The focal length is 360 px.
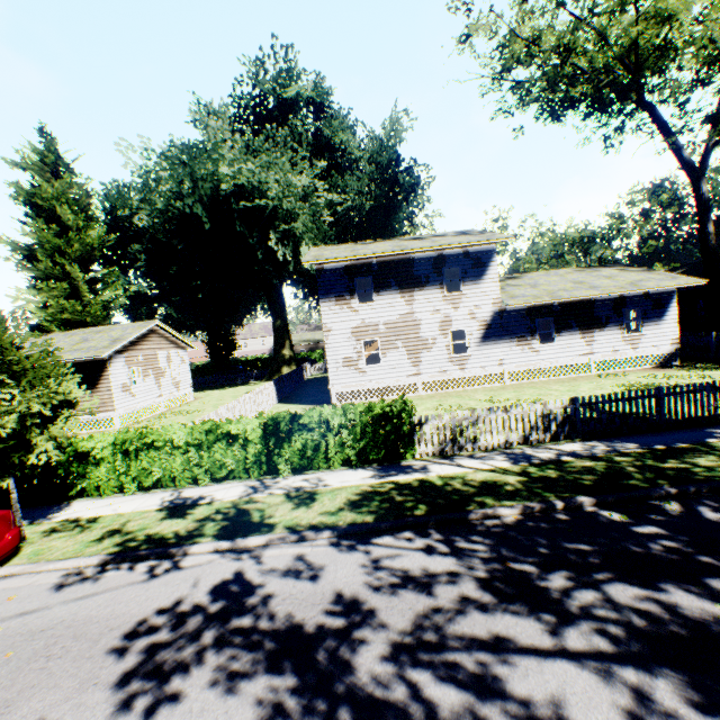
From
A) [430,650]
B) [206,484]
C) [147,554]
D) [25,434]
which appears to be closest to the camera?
[430,650]

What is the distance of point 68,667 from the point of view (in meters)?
4.67

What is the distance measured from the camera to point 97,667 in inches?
182

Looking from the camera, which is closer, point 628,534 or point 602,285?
point 628,534

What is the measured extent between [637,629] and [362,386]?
55.6 ft

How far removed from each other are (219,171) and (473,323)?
894 inches

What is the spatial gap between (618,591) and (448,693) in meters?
2.80

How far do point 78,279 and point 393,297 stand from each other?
24.2 m

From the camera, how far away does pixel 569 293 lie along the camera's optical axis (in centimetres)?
1994

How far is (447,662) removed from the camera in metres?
4.11

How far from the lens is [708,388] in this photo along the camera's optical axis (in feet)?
34.6

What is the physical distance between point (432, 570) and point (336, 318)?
52.4 ft

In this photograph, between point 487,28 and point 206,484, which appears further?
point 487,28

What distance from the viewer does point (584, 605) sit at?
4672 mm

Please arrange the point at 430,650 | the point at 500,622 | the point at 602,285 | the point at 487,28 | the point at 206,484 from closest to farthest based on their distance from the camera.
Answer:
the point at 430,650
the point at 500,622
the point at 206,484
the point at 602,285
the point at 487,28

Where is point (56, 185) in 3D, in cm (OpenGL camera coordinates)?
(-2180, 1258, -2589)

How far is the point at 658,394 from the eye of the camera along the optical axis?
10.6 metres

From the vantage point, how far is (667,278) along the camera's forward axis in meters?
20.5

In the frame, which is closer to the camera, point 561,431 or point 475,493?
point 475,493

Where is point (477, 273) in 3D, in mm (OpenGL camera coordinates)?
(6649, 4867, -20359)

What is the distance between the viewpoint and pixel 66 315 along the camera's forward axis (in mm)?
25625

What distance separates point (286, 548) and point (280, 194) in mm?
28103

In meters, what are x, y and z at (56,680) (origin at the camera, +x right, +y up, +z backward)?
(-3.79, -4.00, -4.50)
